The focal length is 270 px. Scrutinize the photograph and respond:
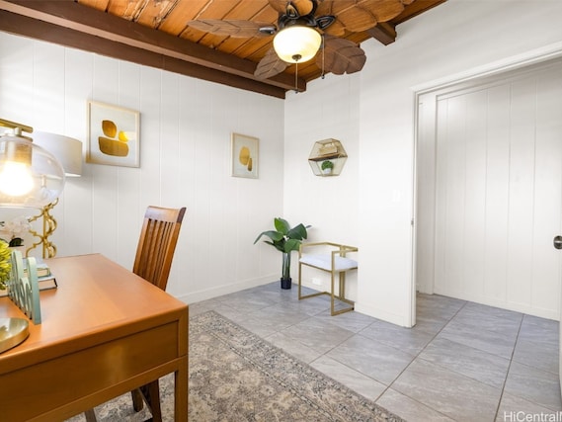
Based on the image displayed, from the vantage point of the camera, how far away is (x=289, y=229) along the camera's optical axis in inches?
141

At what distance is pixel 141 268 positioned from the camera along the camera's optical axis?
5.09ft

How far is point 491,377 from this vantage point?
1832mm

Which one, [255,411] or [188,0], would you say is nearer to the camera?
[255,411]

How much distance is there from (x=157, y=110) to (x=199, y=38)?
0.82 metres

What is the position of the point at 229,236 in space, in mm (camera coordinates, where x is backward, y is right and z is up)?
(-3416, -651, -321)

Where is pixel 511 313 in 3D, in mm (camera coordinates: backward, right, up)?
(-2897, 2320, -1039)

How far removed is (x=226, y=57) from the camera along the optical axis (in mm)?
2947

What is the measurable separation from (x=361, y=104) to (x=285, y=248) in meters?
1.79

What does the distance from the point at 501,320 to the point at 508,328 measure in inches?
7.5

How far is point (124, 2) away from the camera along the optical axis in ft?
6.93

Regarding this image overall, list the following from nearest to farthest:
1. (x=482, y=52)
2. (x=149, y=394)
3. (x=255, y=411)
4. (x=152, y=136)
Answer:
(x=149, y=394) → (x=255, y=411) → (x=482, y=52) → (x=152, y=136)

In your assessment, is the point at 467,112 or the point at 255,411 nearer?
the point at 255,411

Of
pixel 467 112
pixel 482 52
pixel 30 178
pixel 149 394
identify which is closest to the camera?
pixel 30 178

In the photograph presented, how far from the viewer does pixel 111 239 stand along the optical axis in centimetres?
254

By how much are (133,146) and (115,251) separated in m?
1.03

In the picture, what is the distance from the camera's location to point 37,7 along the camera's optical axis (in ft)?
6.36

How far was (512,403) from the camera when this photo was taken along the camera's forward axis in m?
1.59

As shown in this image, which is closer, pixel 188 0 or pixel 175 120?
pixel 188 0

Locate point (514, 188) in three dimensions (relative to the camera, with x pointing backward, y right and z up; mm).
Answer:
(-3016, 2446, 240)

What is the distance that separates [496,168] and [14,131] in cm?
391

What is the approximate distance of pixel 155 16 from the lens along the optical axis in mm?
2291

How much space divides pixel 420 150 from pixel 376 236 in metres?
1.58
